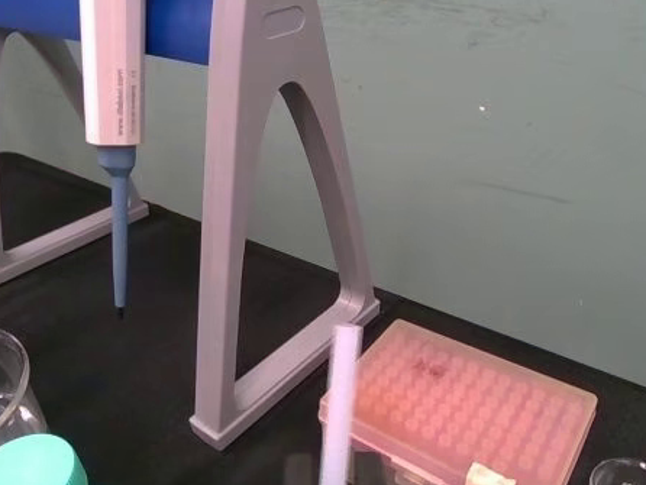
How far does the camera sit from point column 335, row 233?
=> 37.8 centimeters.
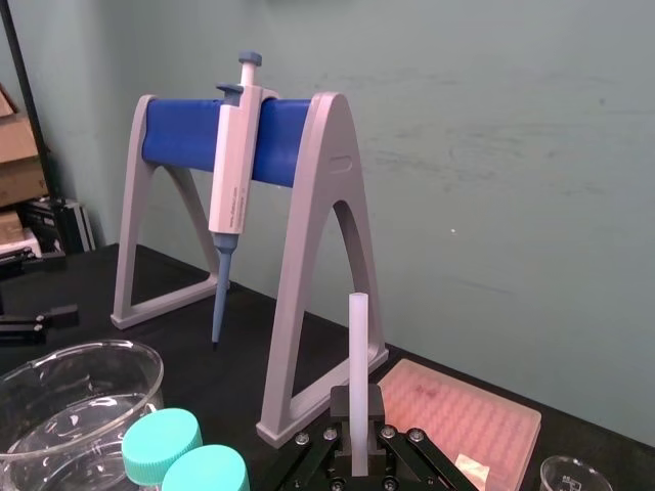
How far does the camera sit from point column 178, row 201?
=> 114.1 centimeters.
